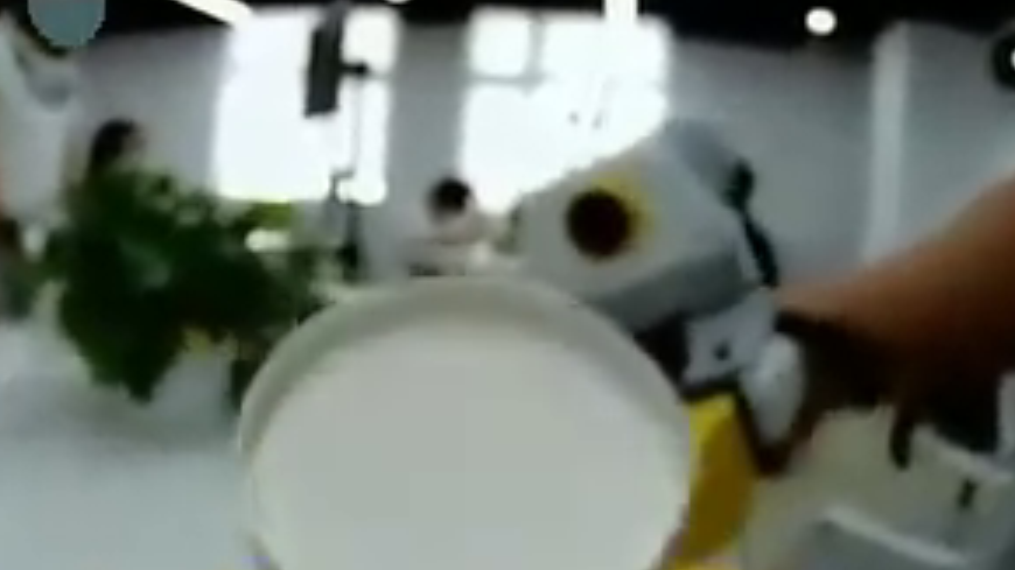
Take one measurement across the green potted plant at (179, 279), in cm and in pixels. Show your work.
Real span ≈ 24.5 cm
Edge pixels: (147, 400), (202, 194)
Span in the image = √((202 − 147)² + (400 − 194)²) = 213 px
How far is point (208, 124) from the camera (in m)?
5.621
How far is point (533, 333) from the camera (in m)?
0.103
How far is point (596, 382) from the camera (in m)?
0.097
